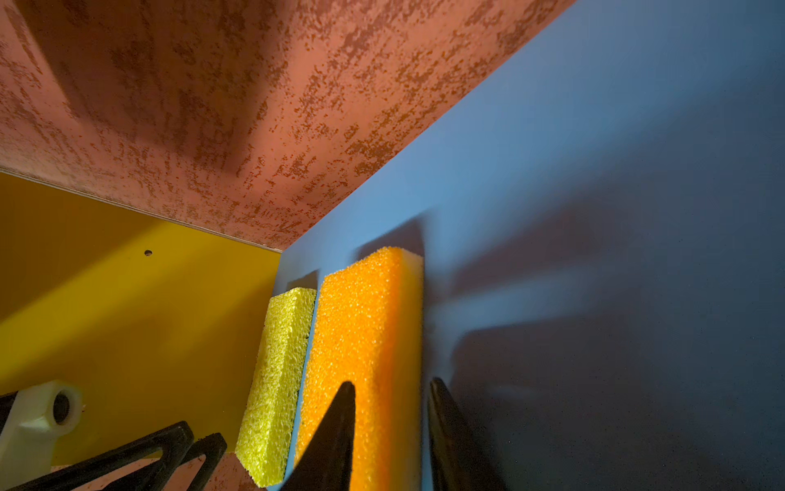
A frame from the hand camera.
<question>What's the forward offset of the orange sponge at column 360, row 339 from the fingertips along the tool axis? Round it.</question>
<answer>around 3 cm</answer>
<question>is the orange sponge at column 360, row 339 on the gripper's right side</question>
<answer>no</answer>
